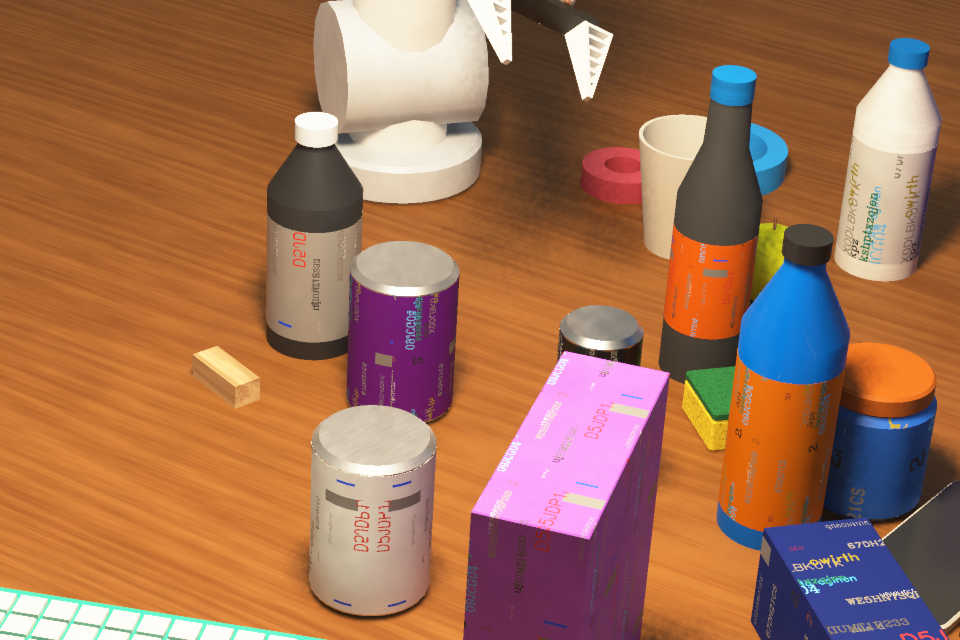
How far away from the viewer does the can at [371, 510] sit? In centimeters, please.
=> About 130 cm
The point at [863, 609] or the point at [729, 345], which one's closer?
=> The point at [863, 609]
From this vantage point, how far off is the bottle at [714, 236]? In centimeters, please.
=> About 154 cm
How far is the point at [805, 302] from where the picture was taken? In centimeters, please.
=> About 135 cm
What's the distance to the point at [415, 303] from the camera position? In centimeters, please.
=> About 148 cm
